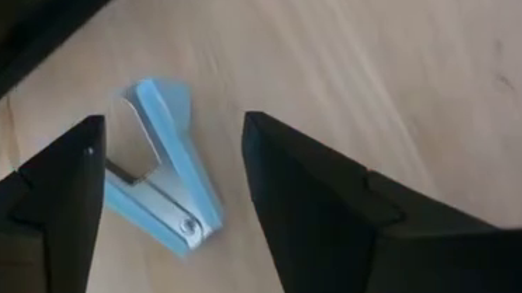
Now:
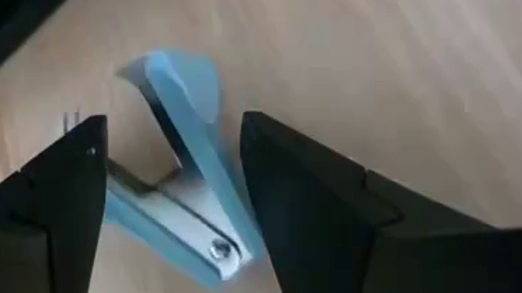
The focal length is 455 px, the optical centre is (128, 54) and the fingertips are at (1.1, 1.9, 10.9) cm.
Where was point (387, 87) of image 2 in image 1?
[310, 111]
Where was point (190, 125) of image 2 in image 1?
[168, 133]
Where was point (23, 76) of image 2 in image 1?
[33, 95]
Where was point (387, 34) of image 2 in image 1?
[310, 71]
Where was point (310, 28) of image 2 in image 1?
[258, 65]
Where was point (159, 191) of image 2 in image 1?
[144, 181]
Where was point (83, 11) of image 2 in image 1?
[84, 45]
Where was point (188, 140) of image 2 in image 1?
[167, 144]
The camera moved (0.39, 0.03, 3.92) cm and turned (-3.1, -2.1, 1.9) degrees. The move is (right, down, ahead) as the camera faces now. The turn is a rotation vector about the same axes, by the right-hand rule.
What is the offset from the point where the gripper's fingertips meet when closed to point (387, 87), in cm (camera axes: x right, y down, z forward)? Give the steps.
Same point in image 1: (310, 111)
Lens distortion: small
Corrected for the turn = (310, 111) rotated by (3.1, 2.1, -1.9) degrees = (330, 80)
Parallax in x = 330 − 387 = -57 px
Pixels from centre = 330 − 128 = 202 px
Depth = (focal length × move right − pixels from centre × move ahead) ÷ parallax = (455 × 0.39 − 202 × 3.92) ÷ (-57) = (177.45 − 791.84) ÷ (-57) = -614.39 ÷ (-57) = 10.8 cm
Right of the camera = (x − centre x) × depth ÷ focal length = (387 − 128) × 10.8 ÷ 455 = 6.1 cm
Down from the camera = (y − centre y) × depth ÷ focal length = (87 − 54) × 10.8 ÷ 455 = 0.8 cm
From the fingertips = (right, down, depth) − fingertips = (6.1, 0.8, 10.8) − (1.1, 1.9, 10.9) = (5.0, -1.1, -0.1) cm
Would the fingertips close on that exact spot? no
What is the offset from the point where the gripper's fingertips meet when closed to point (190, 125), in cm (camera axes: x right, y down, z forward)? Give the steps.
Same point in image 1: (168, 133)
Lens distortion: small
Corrected for the turn = (168, 133) rotated by (3.1, 2.1, -1.9) degrees = (187, 106)
Parallax in y = 106 − 125 = -19 px
Pixels from centre = 106 − 54 = 52 px
Depth = (focal length × move down − pixels from centre × move ahead) ÷ parallax = (455 × 0.03 − 52 × 3.92) ÷ (-19) = (13.65 − 203.84) ÷ (-19) = -190.19 ÷ (-19) = 10.0 cm
Right of the camera = (x − centre x) × depth ÷ focal length = (190 − 128) × 10.0 ÷ 455 = 1.4 cm
Down from the camera = (y − centre y) × depth ÷ focal length = (125 − 54) × 10.0 ÷ 455 = 1.6 cm
From the fingertips = (right, down, depth) − fingertips = (1.4, 1.6, 10.0) − (1.1, 1.9, 10.9) = (0.3, -0.3, -0.9) cm
Would the fingertips close on that exact spot? yes
